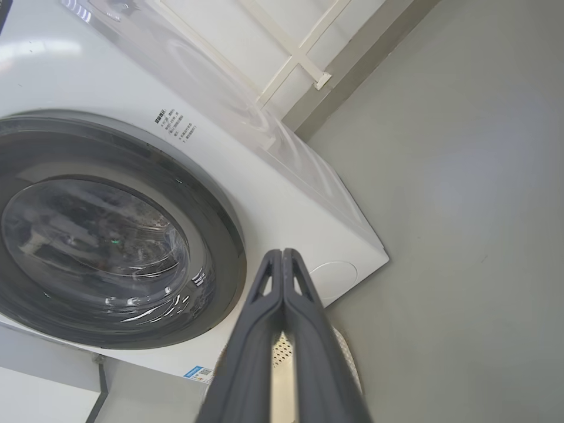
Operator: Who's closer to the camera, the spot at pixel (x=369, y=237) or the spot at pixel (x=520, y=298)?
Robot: the spot at pixel (x=520, y=298)
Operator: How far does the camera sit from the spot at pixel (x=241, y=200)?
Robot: The spot at pixel (x=241, y=200) sits about 43.8cm away.
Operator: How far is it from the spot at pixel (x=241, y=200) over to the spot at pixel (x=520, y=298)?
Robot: ~41.0cm
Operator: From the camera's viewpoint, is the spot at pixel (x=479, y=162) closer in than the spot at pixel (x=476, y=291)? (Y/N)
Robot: N
